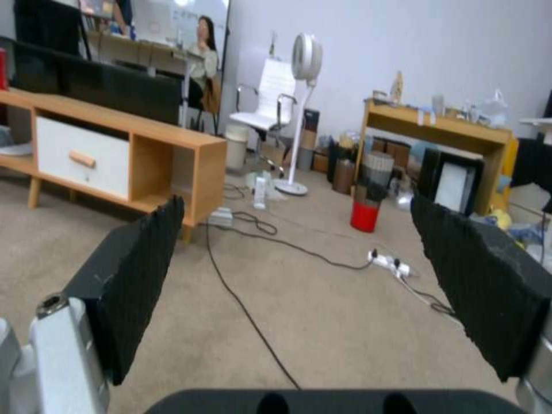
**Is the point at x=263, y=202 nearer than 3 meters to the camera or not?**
Yes.

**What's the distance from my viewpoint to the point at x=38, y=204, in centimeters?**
Roughly 129.3 centimeters.

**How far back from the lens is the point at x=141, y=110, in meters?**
Roughly 1.356 meters.

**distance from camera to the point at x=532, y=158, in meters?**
Roughly 3.292 meters.

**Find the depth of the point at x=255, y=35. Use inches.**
Roughly 151.6 inches.

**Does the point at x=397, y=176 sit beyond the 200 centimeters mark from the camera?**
Yes.

